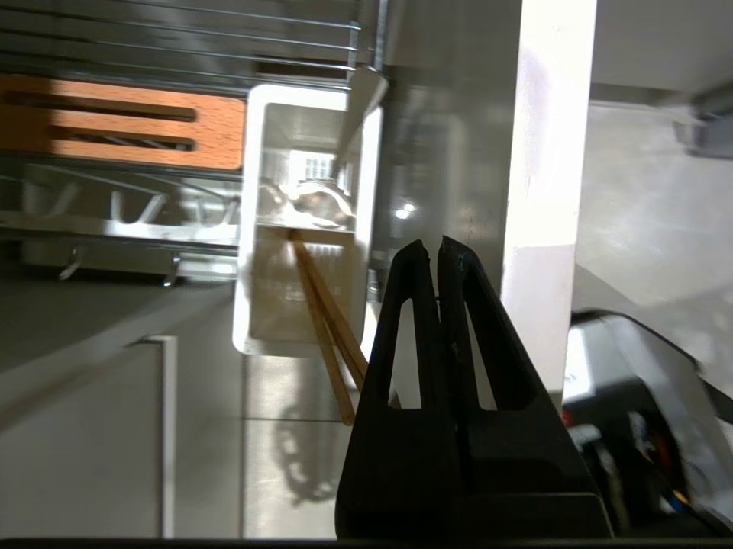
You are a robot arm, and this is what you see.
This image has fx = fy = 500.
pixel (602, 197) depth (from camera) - 882 millimeters.
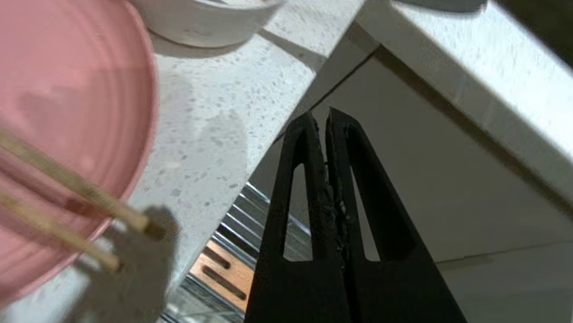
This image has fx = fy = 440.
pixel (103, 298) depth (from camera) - 206 millimeters.
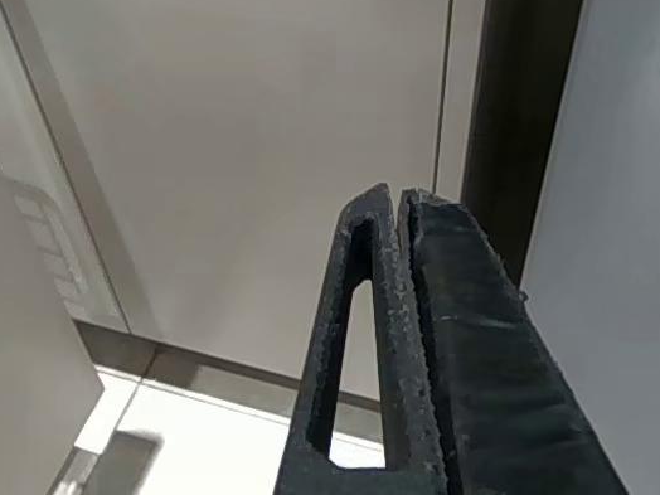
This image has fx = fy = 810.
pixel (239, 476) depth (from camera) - 852 millimeters.
